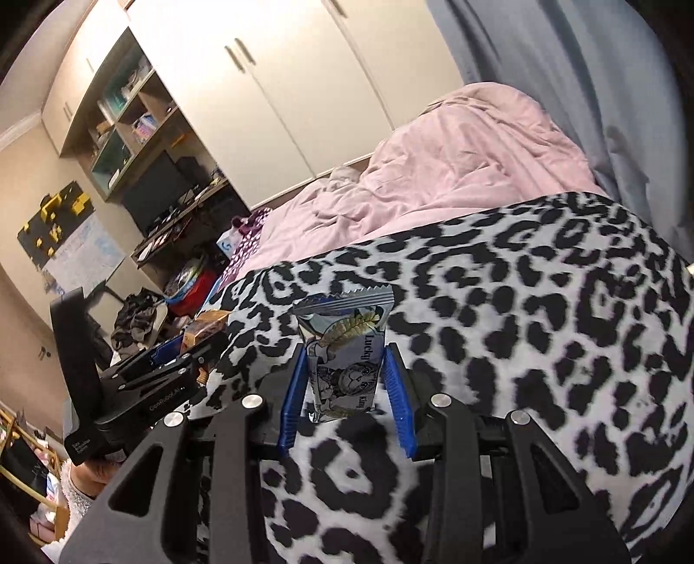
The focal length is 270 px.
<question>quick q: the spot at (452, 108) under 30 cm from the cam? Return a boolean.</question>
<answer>False</answer>
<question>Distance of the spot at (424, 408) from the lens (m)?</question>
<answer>0.077</answer>
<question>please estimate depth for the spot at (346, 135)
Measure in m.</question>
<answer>1.091</answer>
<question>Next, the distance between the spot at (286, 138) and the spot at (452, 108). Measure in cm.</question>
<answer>78.7</answer>
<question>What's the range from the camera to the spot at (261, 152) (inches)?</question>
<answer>46.6</answer>
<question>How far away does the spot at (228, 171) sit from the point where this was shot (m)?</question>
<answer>1.269</answer>
